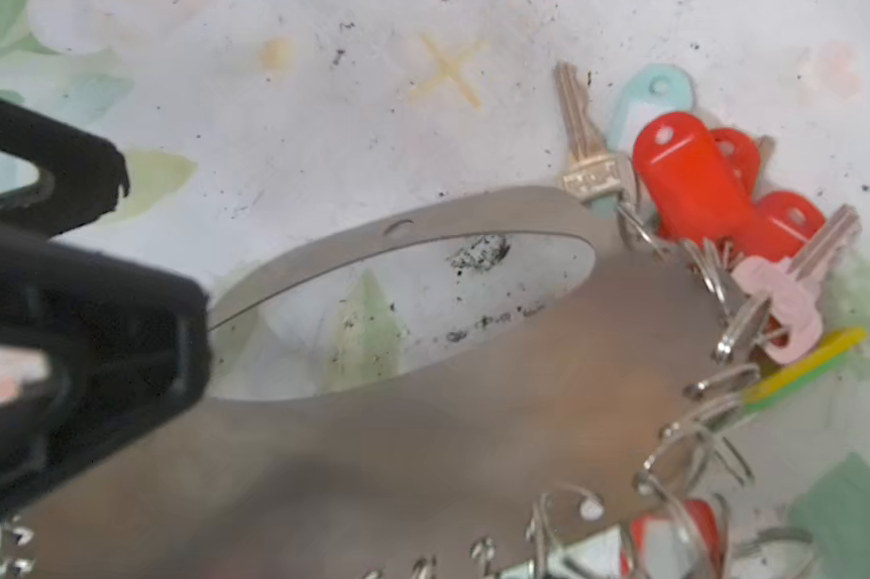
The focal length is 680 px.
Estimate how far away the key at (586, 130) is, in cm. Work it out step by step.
True size ≈ 4.0 cm
Edge pixels: (576, 69), (597, 198)
Size in pixels = sqrt((597 - 576)^2 + (198 - 69)^2) = 131 px
Depth = focal length * true size / size in pixels = 680 * 4.0 / 131 = 20.8 cm
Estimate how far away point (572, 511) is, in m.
0.110
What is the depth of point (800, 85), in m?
0.199
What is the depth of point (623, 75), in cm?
21.0
